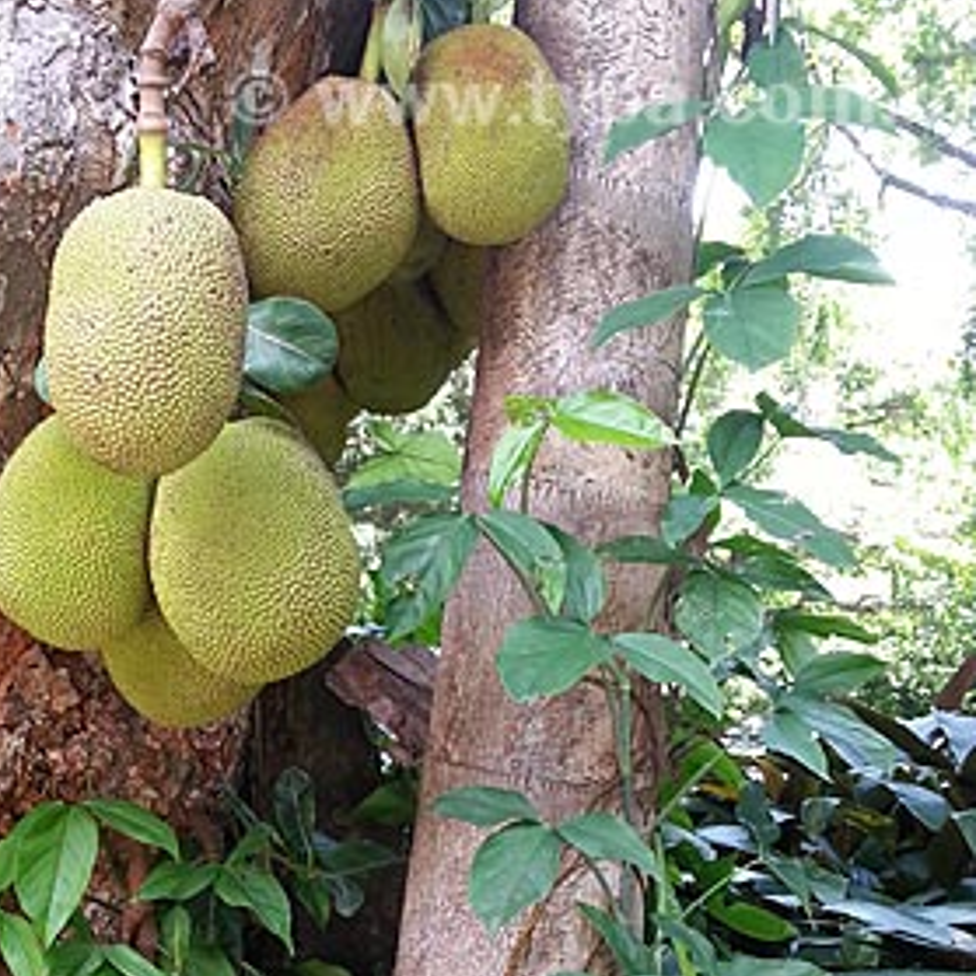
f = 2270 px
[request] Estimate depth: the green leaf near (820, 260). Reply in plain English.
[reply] Its depth is about 10 feet.
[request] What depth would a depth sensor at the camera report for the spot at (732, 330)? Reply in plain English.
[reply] The depth is 10 feet.
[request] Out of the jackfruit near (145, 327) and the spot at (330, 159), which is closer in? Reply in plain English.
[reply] The jackfruit near (145, 327) sits closer.
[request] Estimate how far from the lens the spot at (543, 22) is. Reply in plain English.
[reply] 11 feet from the camera.
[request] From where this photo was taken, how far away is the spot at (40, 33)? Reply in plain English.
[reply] Looks like 10 feet.
